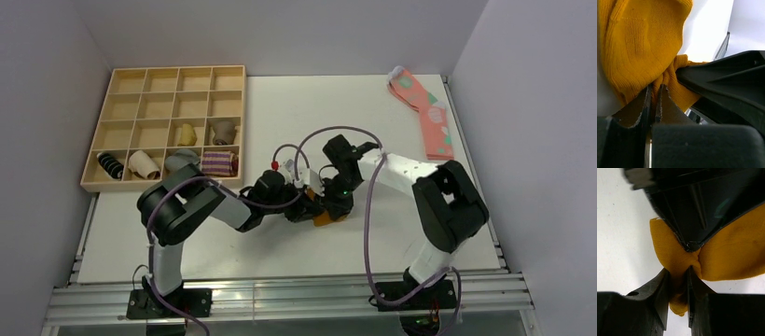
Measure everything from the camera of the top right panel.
gap fingertips the mustard-orange sock near column 641, row 38 (meters): 0.051
